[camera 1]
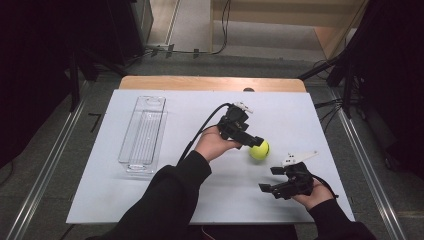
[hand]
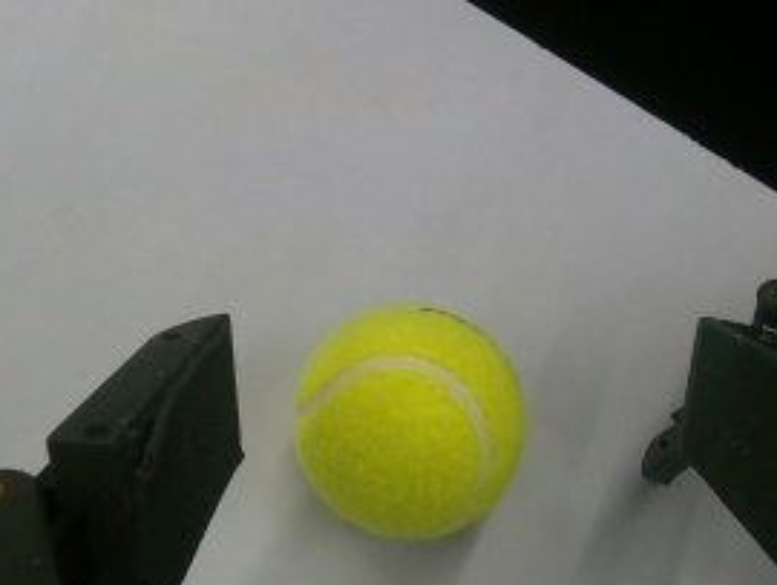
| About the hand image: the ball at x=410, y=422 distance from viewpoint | 155 millimetres |
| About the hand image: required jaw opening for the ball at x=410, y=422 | 61 millimetres |
